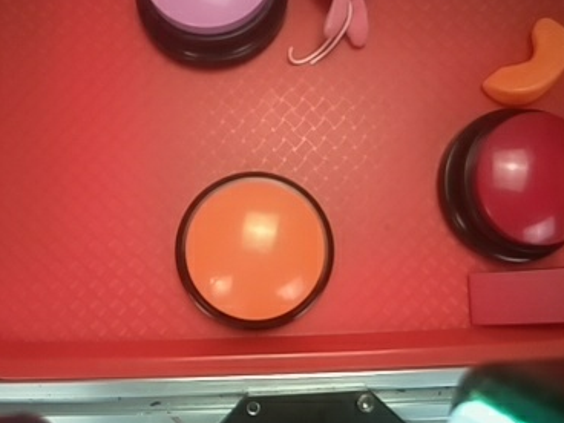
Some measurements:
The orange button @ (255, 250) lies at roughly 0.255 m from the camera.
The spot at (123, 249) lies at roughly 0.285 m from the camera.
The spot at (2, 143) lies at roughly 0.291 m from the camera.
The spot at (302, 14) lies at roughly 0.307 m from the camera.
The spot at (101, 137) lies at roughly 0.293 m from the camera.
